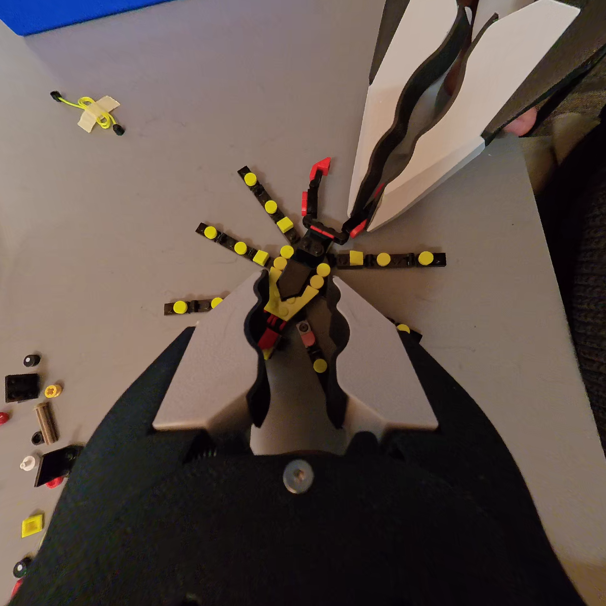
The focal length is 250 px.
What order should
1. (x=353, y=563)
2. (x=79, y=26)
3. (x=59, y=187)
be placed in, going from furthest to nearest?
(x=79, y=26)
(x=59, y=187)
(x=353, y=563)

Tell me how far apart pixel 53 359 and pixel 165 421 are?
6.47 inches

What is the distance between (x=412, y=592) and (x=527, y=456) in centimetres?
14.9

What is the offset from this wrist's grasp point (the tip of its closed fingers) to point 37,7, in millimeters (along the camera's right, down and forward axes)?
(-221, -231, 59)

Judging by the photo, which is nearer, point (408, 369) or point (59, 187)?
point (408, 369)

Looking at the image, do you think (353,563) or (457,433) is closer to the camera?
(353,563)

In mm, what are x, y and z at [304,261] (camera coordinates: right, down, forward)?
(1, -24, 149)

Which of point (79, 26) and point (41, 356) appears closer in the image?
point (41, 356)

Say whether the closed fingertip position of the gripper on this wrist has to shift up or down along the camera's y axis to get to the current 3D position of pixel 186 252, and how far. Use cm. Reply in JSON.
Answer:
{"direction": "up", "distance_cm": 2.1}

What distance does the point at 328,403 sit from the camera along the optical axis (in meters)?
0.086

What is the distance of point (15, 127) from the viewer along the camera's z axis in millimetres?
208

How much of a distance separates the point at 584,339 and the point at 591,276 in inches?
1.44

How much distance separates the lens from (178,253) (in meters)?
0.176

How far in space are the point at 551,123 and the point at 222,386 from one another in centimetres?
40.4

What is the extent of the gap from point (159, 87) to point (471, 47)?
224 millimetres

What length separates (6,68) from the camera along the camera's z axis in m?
0.222

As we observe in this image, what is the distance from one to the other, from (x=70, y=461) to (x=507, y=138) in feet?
1.141

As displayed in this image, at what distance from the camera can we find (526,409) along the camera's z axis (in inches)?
5.57

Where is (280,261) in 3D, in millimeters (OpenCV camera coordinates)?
(-14, -25, 153)

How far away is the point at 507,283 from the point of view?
0.156 m

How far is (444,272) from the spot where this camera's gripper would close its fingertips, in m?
0.090

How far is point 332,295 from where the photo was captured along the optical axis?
0.126 metres

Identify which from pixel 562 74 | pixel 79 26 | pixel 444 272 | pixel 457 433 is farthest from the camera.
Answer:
pixel 79 26

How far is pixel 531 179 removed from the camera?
244mm

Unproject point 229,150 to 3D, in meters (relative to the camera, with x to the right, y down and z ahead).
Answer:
(-0.055, -0.114, 0.190)

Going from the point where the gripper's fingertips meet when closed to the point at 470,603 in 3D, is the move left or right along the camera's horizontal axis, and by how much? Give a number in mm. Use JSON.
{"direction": "right", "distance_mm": 24}

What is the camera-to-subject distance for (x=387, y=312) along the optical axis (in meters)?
0.158
